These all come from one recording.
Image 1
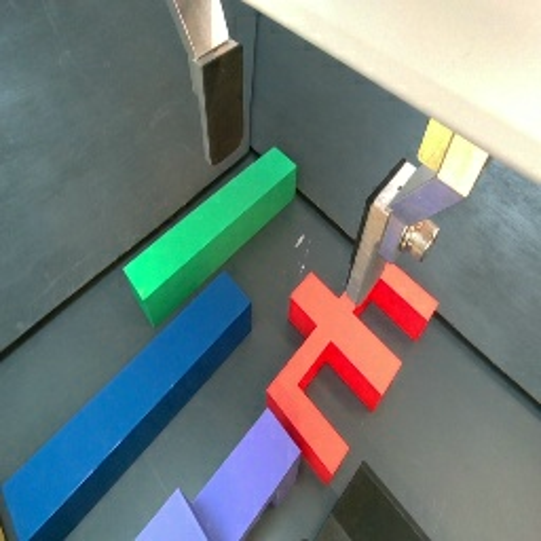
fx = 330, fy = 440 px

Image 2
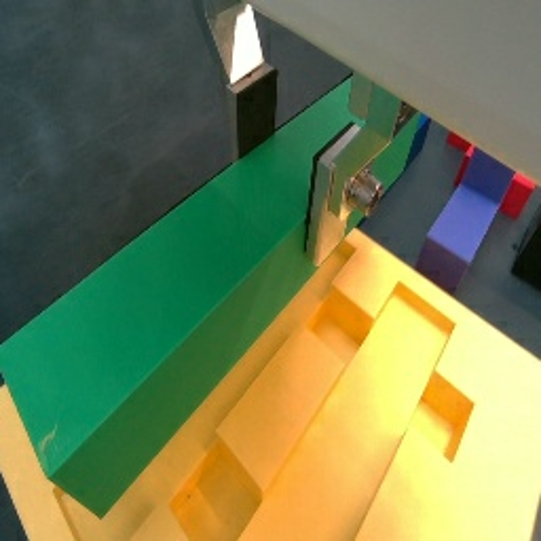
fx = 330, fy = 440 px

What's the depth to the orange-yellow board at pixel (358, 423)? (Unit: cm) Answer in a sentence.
The orange-yellow board at pixel (358, 423) appears at a camera distance of 18.2 centimetres.
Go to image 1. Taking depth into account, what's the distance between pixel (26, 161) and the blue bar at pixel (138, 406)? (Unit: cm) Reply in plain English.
Straight-line distance, pixel (26, 161) to the blue bar at pixel (138, 406): 20.6 centimetres.
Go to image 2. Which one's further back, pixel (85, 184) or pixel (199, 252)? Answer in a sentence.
Comparing pixel (85, 184) with pixel (199, 252), the object at greater depth is pixel (85, 184).
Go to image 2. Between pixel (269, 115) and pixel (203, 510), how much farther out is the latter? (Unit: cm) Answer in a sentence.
Depth-wise, pixel (203, 510) exceeds pixel (269, 115) by 2.9 centimetres.
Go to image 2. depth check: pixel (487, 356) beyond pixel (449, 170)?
no
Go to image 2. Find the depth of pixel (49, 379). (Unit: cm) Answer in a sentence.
The estimated depth of pixel (49, 379) from the camera is 9.1 centimetres.
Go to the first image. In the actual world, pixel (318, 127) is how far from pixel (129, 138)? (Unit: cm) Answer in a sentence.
The distance separating pixel (318, 127) and pixel (129, 138) is roughly 20.7 centimetres.
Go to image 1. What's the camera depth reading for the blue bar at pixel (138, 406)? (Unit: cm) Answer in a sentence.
The blue bar at pixel (138, 406) is at a depth of 24.7 centimetres.
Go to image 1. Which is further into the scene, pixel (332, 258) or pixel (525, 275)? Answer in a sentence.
When pixel (332, 258) and pixel (525, 275) are compared by camera distance, the farther is pixel (332, 258).
